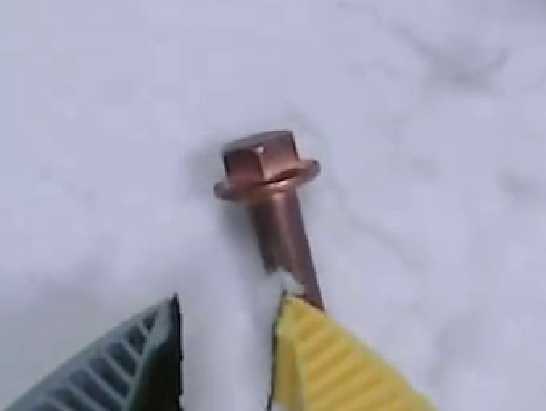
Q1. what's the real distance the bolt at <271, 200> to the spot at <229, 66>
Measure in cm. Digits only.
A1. 3.0

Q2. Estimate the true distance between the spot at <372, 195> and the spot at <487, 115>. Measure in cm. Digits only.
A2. 2.8

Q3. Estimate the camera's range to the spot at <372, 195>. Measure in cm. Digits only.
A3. 15.4

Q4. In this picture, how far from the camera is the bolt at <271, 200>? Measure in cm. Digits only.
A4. 14.5

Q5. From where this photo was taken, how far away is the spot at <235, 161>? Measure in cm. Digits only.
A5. 14.4

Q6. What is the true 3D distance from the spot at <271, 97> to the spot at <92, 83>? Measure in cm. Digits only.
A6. 3.9

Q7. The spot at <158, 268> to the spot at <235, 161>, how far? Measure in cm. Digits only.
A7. 3.3

